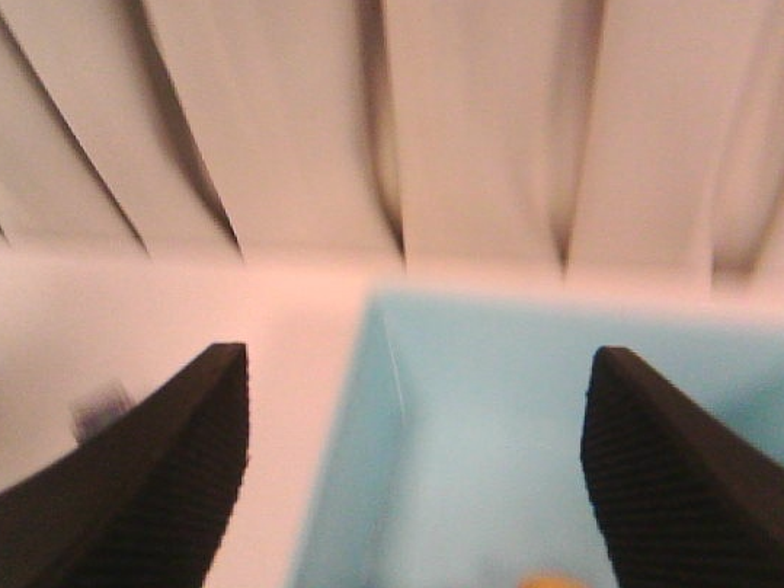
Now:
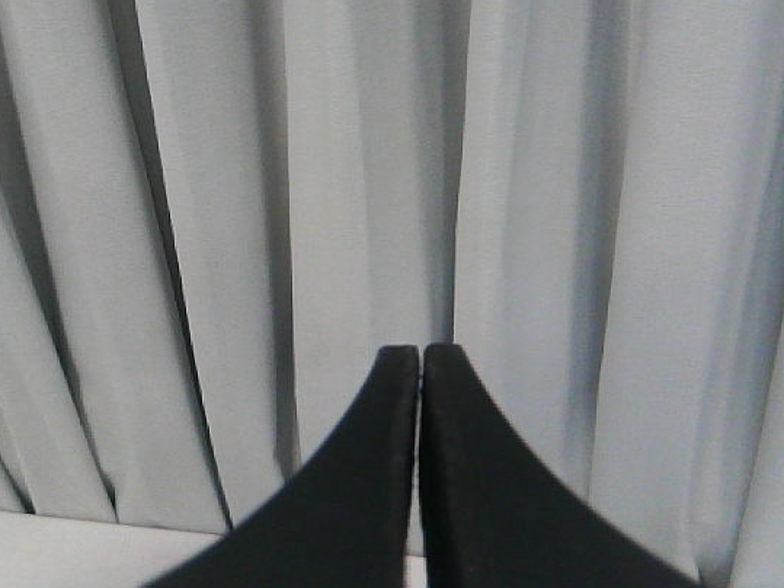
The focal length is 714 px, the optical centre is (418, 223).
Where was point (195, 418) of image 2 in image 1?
[44, 106]
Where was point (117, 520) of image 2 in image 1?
[0, 237]
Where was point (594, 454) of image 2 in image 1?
[590, 128]
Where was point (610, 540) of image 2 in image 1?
on the gripper
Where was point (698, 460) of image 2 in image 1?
[735, 128]
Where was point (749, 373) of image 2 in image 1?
out of view
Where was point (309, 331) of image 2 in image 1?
out of view
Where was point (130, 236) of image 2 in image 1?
out of view
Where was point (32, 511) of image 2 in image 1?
out of view
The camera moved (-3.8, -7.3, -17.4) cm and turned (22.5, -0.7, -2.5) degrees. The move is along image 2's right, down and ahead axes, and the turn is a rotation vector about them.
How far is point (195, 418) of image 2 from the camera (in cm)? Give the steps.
Match in image 1: (44, 106)
Lens distortion: small
Without the rotation = (44, 106) rotated by (-22.5, 0.7, 2.5) degrees = (51, 374)
Disparity in x = 51 − 195 = -144 px
Pixels from centre = 51 − 418 = -367 px
Depth = (focal length × move right − pixels from centre × move ahead) ÷ disparity = (714 × (-3.8) − (-367) × (-17.4)) ÷ (-144) = (-2713.2 − 6385.8) ÷ (-144) = -9099 ÷ (-144) = 63.2 cm
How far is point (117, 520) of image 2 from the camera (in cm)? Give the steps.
Match in image 1: (0, 237)
Lens distortion: small
Without the rotation = (0, 237) rotated by (-22.5, 0.7, 2.5) degrees = (-30, 513)
Disparity in x = -30 − 117 = -147 px
Pixels from centre = -30 − 418 = -448 px
Depth = (focal length × move right − pixels from centre × move ahead) ÷ disparity = (714 × (-3.8) − (-448) × (-17.4)) ÷ (-147) = (-2713.2 − 7795.2) ÷ (-147) = -10508.4 ÷ (-147) = 71.5 cm
